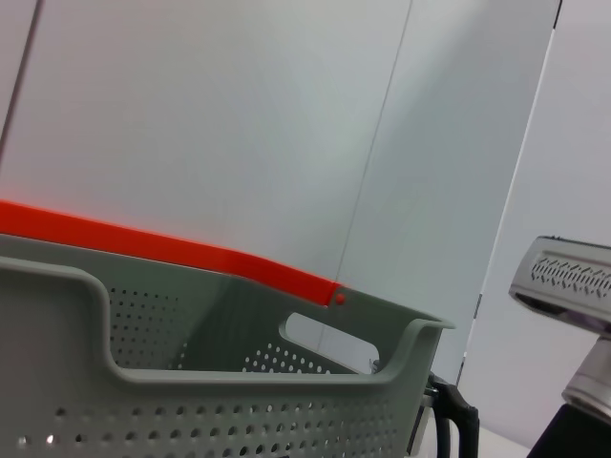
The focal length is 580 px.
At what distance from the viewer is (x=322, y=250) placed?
2.209ft

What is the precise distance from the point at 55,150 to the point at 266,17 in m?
0.232

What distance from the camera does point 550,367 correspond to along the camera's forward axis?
0.889m

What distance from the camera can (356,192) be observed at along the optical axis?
0.694m

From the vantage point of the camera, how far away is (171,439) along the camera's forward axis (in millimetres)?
248

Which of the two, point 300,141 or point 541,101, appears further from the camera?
point 541,101

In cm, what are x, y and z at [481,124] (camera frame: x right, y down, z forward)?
(26.7, -15.9, 85.5)

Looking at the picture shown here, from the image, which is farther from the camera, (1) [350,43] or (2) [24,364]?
(1) [350,43]

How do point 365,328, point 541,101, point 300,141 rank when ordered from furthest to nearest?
1. point 541,101
2. point 300,141
3. point 365,328

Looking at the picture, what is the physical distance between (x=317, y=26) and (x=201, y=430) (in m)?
0.452

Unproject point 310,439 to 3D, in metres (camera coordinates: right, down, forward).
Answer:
(0.006, 0.110, 0.310)

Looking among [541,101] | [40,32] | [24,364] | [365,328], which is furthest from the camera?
[541,101]

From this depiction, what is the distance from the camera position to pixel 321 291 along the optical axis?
511 mm

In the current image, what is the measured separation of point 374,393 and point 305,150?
1.091 ft

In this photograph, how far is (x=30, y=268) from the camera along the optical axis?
18.7 cm

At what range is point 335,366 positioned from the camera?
48.7 cm

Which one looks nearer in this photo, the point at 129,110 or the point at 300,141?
the point at 129,110

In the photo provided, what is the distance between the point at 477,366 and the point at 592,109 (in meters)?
0.443

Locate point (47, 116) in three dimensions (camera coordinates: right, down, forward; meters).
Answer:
(-0.185, -0.085, 0.430)

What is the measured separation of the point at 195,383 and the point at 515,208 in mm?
820

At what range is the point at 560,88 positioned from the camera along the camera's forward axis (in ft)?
3.066

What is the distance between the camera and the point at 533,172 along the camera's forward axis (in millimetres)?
943

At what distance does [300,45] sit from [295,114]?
68 millimetres
